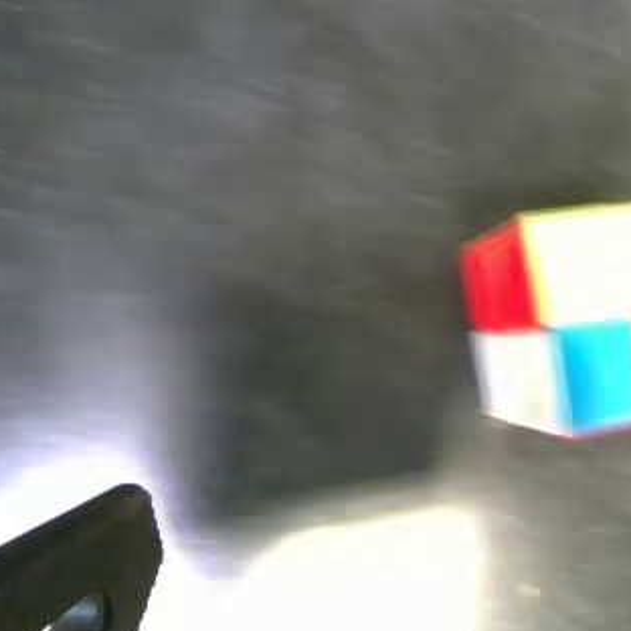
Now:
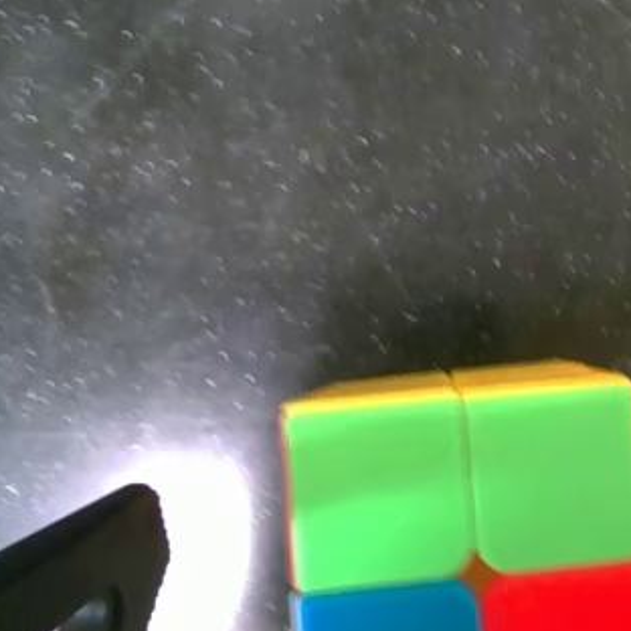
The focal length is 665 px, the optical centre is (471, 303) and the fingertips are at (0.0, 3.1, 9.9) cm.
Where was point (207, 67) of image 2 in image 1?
[358, 23]
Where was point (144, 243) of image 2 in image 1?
[330, 151]
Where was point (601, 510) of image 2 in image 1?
out of view
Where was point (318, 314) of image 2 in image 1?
[455, 203]
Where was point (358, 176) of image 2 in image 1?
[475, 108]
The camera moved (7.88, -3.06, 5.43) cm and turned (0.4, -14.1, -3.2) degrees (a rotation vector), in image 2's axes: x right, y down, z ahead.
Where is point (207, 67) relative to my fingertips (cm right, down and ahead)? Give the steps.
In image 1: (358, 23)
Lens distortion: small
With the camera's turn undone = (358, 23) rotated by (-0.4, 14.1, 3.2) degrees = (538, 30)
Disparity in x = 538 - 207 = 331 px
Pixels from centre = 538 - 471 = 67 px
Depth = (focal length * move right - pixels from centre * move ahead) / disparity = (665 * 7.88 - 67 * 5.43) / 331 = (5240.2 - 363.81) / 331 = 4876.39 / 331 = 14.7 cm
Right of the camera = (x - centre x) * depth / focal length = (207 - 471) * 14.7 / 665 = -5.8 cm
Down from the camera = (y - centre y) * depth / focal length = (67 - 303) * 14.7 / 665 = -5.2 cm
From the fingertips = (right, down, depth) - fingertips = (-5.8, -5.2, 14.7) - (0.0, 3.1, 9.9) = (-5.8, -8.3, 4.8) cm
If I closed now, would that point be between the fingertips? no
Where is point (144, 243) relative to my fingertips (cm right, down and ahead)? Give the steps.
In image 1: (330, 151)
Lens distortion: small
With the camera's turn undone = (330, 151) rotated by (-0.4, 14.1, 3.2) degrees = (504, 156)
Disparity in x = 504 - 144 = 360 px
Pixels from centre = 504 - 471 = 33 px
Depth = (focal length * move right - pixels from centre * move ahead) / disparity = (665 * 7.88 - 33 * 5.43) / 360 = (5240.2 - 179.19) / 360 = 5061.01 / 360 = 14.1 cm
Right of the camera = (x - centre x) * depth / focal length = (144 - 471) * 14.1 / 665 = -6.9 cm
Down from the camera = (y - centre y) * depth / focal length = (243 - 303) * 14.1 / 665 = -1.3 cm
From the fingertips = (right, down, depth) - fingertips = (-6.9, -1.3, 14.1) - (0.0, 3.1, 9.9) = (-6.9, -4.4, 4.2) cm
If I closed now, would that point be between the fingertips? no
